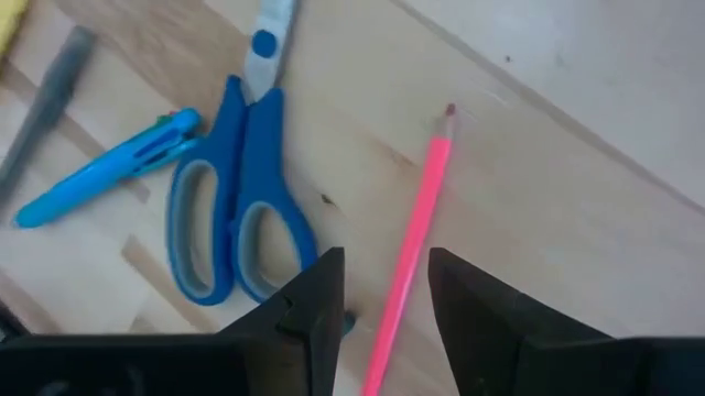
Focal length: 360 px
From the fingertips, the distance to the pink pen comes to 4.9 cm.
